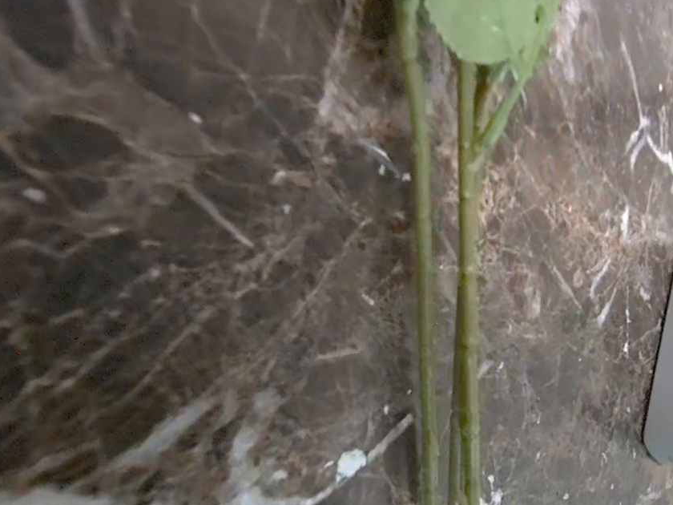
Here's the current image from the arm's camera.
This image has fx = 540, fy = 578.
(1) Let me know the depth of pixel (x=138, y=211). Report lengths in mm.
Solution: I'd estimate 99 mm.
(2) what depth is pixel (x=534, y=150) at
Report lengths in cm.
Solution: About 18.5 cm from the camera.
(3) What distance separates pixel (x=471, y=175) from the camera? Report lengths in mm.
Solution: Depth: 157 mm.
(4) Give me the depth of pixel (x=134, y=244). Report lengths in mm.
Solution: The camera is 99 mm from pixel (x=134, y=244).
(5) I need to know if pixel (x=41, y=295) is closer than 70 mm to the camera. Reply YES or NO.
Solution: NO
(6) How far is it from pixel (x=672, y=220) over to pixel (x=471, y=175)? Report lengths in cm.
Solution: They're about 20.0 cm apart.
